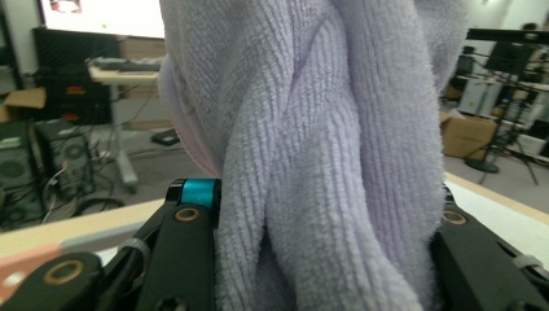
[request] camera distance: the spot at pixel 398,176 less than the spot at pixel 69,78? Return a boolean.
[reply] true
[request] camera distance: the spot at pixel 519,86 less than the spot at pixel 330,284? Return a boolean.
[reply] false
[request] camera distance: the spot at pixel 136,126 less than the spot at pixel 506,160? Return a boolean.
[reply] true
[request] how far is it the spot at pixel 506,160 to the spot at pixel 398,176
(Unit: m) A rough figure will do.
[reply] 3.5 m
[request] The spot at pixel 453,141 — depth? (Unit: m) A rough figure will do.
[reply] 2.6 m
